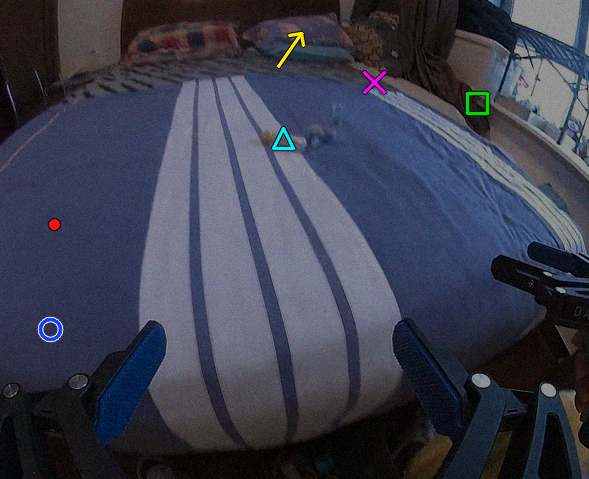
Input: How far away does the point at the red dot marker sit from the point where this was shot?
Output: roughly 23.2 centimetres
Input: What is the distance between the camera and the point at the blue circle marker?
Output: roughly 15.3 centimetres
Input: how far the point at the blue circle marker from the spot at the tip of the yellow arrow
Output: roughly 172.0 centimetres
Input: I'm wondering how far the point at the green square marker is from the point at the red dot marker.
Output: roughly 149.9 centimetres
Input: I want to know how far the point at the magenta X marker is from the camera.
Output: roughly 110.3 centimetres
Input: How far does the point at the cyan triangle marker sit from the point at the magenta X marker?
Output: roughly 98.8 centimetres
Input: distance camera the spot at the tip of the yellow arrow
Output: roughly 129.8 centimetres
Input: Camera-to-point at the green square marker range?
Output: roughly 98.9 centimetres
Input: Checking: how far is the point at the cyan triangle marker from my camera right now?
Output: roughly 39.4 centimetres
